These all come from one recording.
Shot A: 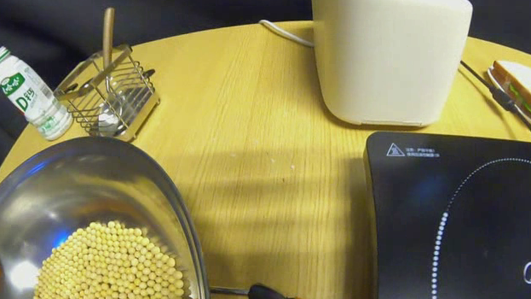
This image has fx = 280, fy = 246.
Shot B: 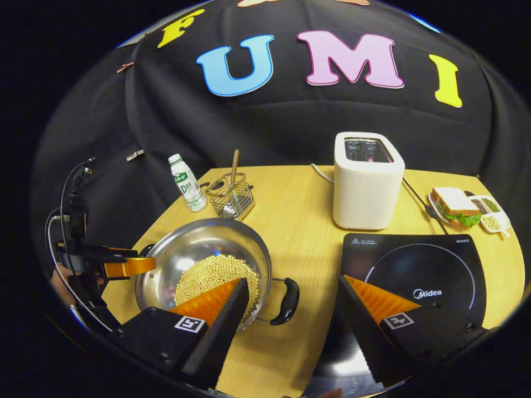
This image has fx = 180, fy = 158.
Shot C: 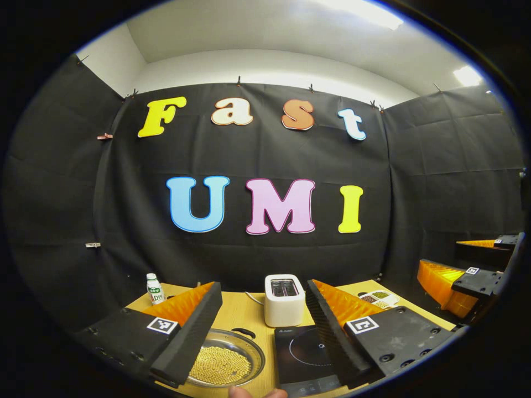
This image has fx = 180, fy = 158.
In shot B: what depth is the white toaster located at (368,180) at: Roughly 0.247 metres.
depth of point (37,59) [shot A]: Roughly 0.469 metres.
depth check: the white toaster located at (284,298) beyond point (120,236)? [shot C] No.
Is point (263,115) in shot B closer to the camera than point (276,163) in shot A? No.
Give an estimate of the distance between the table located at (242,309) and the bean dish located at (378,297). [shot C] Roughly 0.563 metres.
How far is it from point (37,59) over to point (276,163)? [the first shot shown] Roughly 0.666 metres.
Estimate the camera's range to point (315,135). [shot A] Roughly 0.270 metres.
